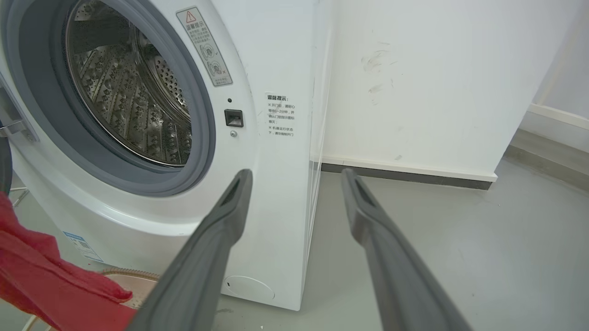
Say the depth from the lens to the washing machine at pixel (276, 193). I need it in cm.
31.8 cm.
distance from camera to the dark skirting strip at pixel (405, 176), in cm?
93.3 cm.
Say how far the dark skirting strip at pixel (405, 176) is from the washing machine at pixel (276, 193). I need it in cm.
78.4 cm.
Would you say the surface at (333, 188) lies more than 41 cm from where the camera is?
Yes.
